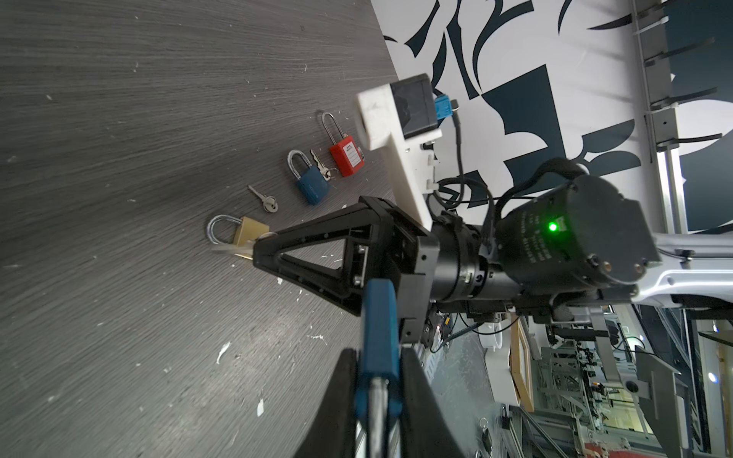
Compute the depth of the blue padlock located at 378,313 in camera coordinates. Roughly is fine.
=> Looks like 86 millimetres.
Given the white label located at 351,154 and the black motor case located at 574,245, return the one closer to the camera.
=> The black motor case.
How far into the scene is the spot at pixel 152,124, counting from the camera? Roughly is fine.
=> 202 millimetres, roughly.
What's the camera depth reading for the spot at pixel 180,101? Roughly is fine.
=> Its depth is about 221 millimetres.
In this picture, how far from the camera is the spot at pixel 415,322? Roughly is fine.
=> The camera is 148 millimetres from the spot at pixel 415,322.
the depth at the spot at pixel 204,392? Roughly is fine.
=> 195 millimetres, roughly.
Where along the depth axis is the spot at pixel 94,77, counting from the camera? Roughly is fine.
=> 179 millimetres or so.
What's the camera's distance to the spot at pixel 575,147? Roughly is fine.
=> About 581 millimetres from the camera.
